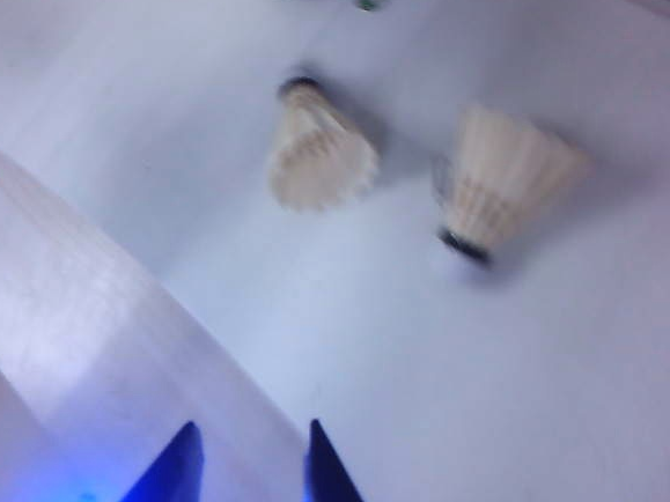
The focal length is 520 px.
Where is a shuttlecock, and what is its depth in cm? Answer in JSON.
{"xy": [324, 160], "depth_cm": 32.1}
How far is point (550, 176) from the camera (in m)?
0.258
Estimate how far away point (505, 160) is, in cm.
25.8
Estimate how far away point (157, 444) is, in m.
0.367
